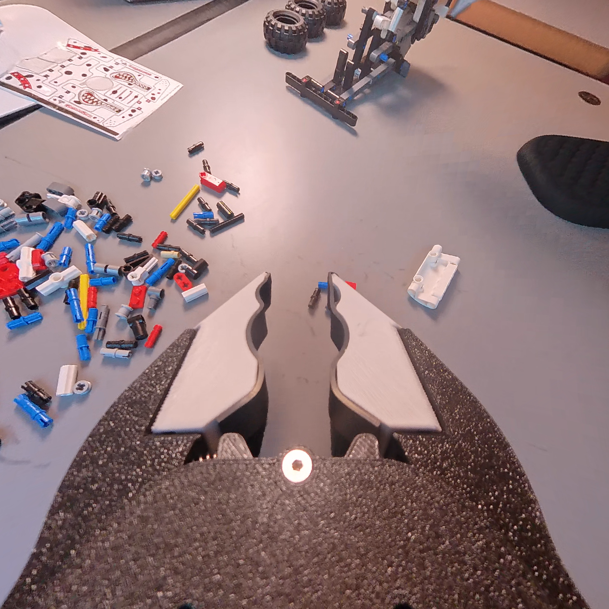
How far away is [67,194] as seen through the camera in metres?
0.195

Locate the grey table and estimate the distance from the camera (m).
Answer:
(395, 204), 0.248 m

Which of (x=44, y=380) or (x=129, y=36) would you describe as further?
(x=129, y=36)

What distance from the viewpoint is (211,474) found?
51mm

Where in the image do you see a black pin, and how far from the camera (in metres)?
(314, 297), 0.189 metres

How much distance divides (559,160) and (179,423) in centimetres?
42.6

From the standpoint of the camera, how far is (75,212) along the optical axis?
0.628 feet

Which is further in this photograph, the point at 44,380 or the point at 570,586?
the point at 44,380

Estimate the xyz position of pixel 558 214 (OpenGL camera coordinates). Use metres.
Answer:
(0.268, 0.094, -0.269)

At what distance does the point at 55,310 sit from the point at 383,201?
0.271m

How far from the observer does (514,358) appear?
0.643ft

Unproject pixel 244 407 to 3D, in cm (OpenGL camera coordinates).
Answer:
(-1.6, -2.7, -6.8)

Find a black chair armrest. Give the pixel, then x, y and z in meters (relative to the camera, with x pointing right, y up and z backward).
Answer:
(569,185), at (0.275, 0.123, -0.265)

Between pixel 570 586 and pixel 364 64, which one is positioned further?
pixel 364 64

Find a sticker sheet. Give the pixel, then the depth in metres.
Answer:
(88, 86), 0.249 metres

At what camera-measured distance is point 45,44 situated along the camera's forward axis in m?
0.262

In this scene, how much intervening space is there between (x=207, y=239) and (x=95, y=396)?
12.6cm

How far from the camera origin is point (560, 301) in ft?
0.739

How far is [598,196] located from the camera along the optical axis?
10.28 inches

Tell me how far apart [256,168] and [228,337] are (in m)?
0.206

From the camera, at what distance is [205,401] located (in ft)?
0.226
